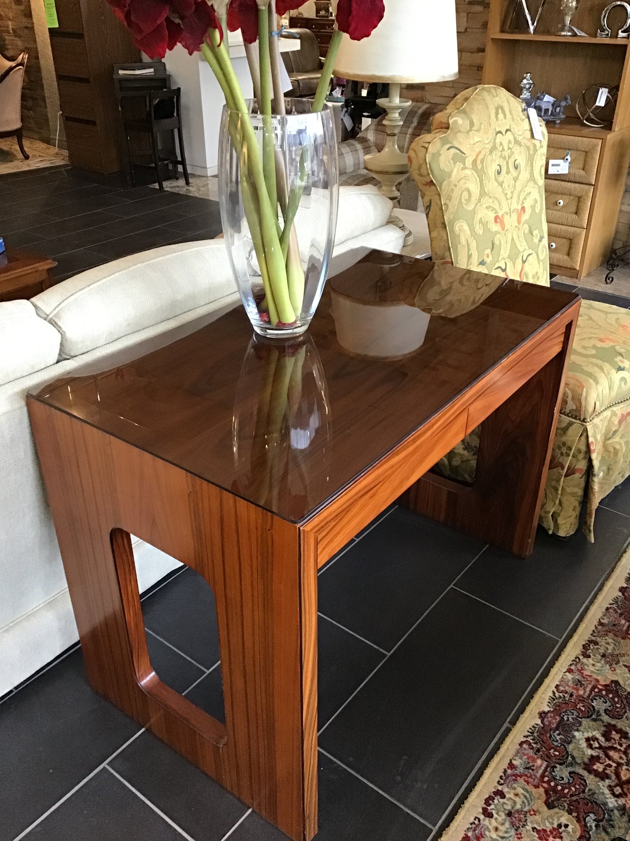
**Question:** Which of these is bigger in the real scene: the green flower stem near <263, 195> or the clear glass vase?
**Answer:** Between the clear glass vase and the green flower stem near <263, 195>, the bigger item is the green flower stem.

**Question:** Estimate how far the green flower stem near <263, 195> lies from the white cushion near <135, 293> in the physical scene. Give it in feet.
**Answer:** The vector from the white cushion near <135, 293> to the green flower stem near <263, 195> has a length of 1.7 ft.

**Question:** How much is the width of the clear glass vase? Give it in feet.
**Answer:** The clear glass vase is approximately 0.8 ft in width.

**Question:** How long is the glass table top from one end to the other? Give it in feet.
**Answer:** Measured along its longest side, the glass table top is about 3.8 ft.

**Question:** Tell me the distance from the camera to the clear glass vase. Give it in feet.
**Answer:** The photo places the clear glass vase at a depth of 7.5 ft.

